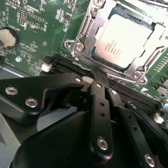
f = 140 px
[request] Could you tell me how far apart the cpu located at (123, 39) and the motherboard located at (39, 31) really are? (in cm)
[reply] Approximately 9.0 cm
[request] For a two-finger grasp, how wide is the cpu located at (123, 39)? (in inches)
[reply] Approximately 1.7 in
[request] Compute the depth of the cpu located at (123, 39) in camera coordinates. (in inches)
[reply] Approximately 5.2 in
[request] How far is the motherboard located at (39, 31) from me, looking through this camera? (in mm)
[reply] Approximately 151 mm
